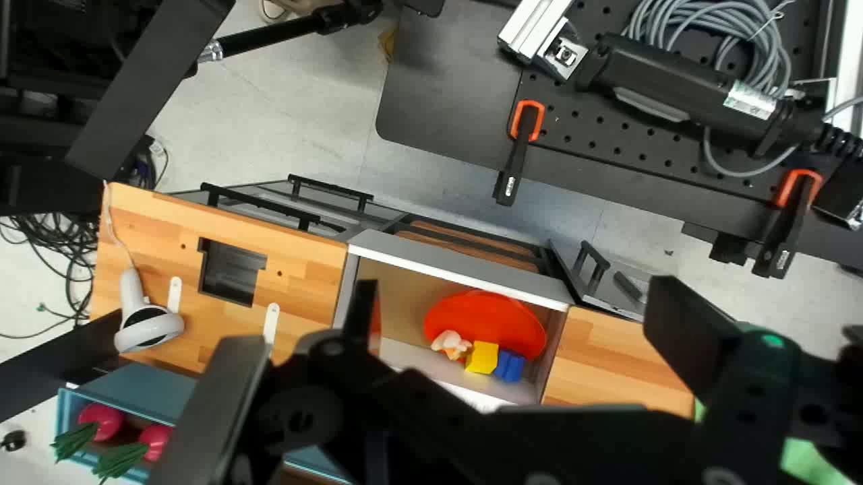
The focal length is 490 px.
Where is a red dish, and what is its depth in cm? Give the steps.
Pixel: (489, 317)
Edge pixels: (428, 311), (544, 332)
Size in the image = √((544 - 428)² + (332 - 311)²) = 118 px
Real size ≈ 18.2 cm
Depth = focal length · real size / size in the image = 490 · 18.2 / 118 = 75.6 cm
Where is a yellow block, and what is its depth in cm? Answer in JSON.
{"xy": [481, 362], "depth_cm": 79.7}
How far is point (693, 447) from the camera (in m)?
0.07
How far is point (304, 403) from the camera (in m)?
0.11
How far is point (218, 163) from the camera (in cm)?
143.5
